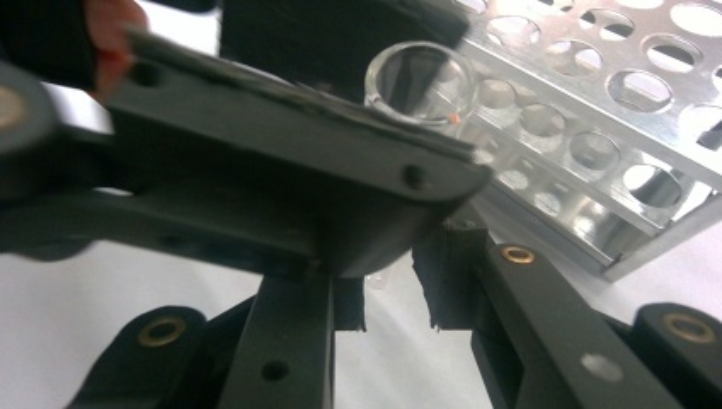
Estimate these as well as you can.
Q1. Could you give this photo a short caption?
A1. Robot gripper near a glass tube and metal rack

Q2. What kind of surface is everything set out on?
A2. Everything is on a plain white surface.

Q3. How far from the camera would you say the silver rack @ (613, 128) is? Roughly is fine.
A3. 11 centimetres.

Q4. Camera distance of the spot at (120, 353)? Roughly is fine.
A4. 5 centimetres.

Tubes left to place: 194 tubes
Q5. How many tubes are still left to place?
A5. There are 194 tubes left to place.

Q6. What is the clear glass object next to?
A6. It is next to a metal rack with round holes.

